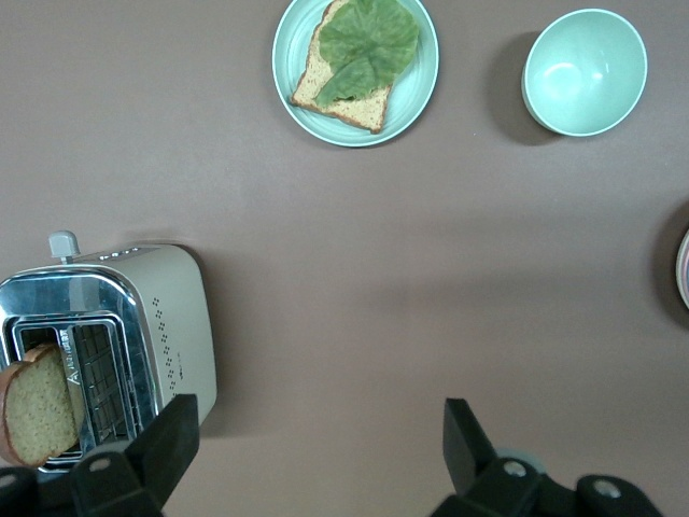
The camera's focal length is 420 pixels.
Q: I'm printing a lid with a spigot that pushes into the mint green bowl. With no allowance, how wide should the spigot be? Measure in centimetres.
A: 12.6cm
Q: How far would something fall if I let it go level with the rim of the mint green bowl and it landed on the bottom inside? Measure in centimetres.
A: 4.3cm
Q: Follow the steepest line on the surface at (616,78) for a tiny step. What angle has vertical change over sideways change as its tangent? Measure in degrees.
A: 54 degrees
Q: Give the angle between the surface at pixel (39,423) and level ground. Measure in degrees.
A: 77 degrees
